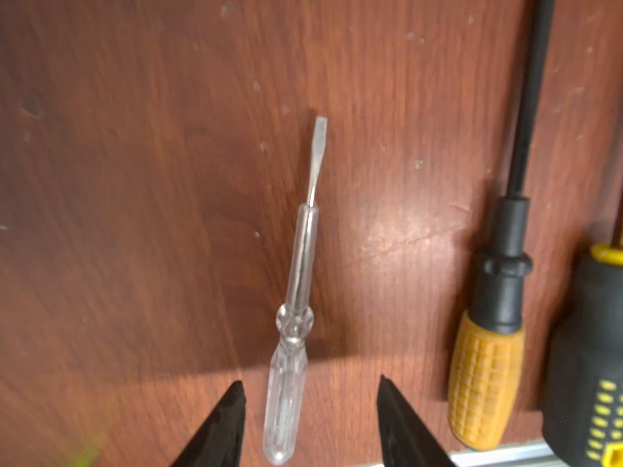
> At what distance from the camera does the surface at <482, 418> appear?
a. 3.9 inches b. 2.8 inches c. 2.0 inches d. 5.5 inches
a
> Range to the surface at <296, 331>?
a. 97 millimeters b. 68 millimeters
a
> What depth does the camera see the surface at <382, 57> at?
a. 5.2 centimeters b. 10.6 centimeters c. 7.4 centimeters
c
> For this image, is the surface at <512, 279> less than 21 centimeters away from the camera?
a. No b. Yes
b
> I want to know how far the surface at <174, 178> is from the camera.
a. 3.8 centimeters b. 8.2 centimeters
b
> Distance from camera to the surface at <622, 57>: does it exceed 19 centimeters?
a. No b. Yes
a
